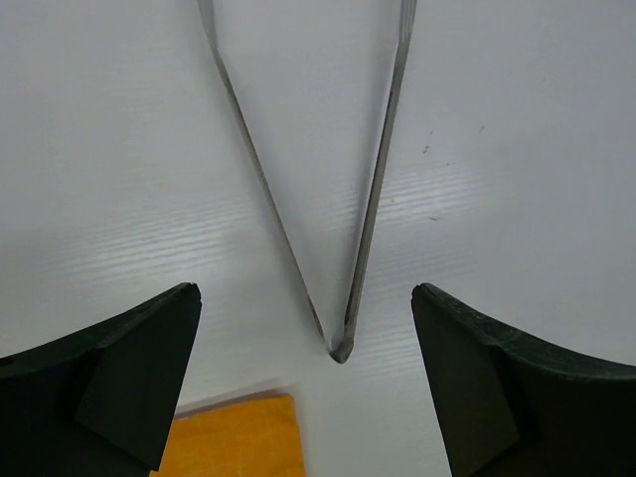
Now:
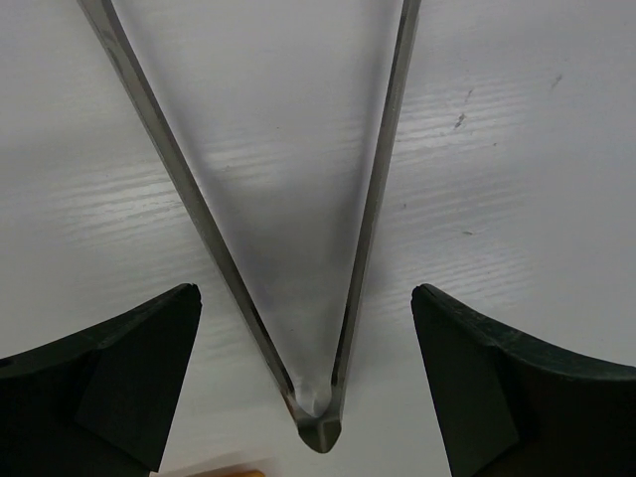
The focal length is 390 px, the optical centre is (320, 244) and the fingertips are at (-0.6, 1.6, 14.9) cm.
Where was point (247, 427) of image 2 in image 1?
[283, 357]
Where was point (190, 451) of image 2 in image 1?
[230, 380]
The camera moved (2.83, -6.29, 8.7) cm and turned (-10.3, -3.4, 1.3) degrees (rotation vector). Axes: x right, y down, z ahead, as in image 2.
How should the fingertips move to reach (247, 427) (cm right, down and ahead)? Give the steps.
Match in image 1: (283, 357)
Lens distortion: small
With the camera's turn undone = (283, 357) rotated by (10.3, 3.4, -1.3) degrees = (309, 284)
Parallax in y = 284 - 427 = -143 px
Pixels from centre = 284 - 244 = 40 px
Depth = (focal length × move down - pixels from centre × move ahead) / parallax = (390 × (-6.29) - 40 × 8.7) / (-143) = (-2453.1 - 348) / (-143) = -2801.1 / (-143) = 19.6 cm
Right of the camera = (x - centre x) × depth / focal length = (247 - 320) × 19.6 / 390 = -3.7 cm
Down from the camera = (y - centre y) × depth / focal length = (427 - 244) × 19.6 / 390 = 9.2 cm
From the fingertips = (right, down, depth) - fingertips = (-3.7, 9.2, 19.6) - (-0.6, 1.6, 14.9) = (-3.1, 7.6, 4.7) cm
Between the fingers? no
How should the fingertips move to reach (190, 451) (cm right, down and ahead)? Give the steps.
Match in image 1: (230, 380)
Lens distortion: small
With the camera's turn undone = (230, 380) rotated by (10.3, 3.4, -1.3) degrees = (260, 306)
Parallax in y = 306 - 451 = -145 px
Pixels from centre = 306 - 244 = 62 px
Depth = (focal length × move down - pixels from centre × move ahead) / parallax = (390 × (-6.29) - 62 × 8.7) / (-145) = (-2453.1 - 539.4) / (-145) = -2992.5 / (-145) = 20.6 cm
Right of the camera ≈ -7.0 cm
Down from the camera ≈ 11.1 cm
From the fingertips = (right, down, depth) - fingertips = (-7.0, 11.1, 20.6) - (-0.6, 1.6, 14.9) = (-6.4, 9.5, 5.7) cm
Between the fingers? no
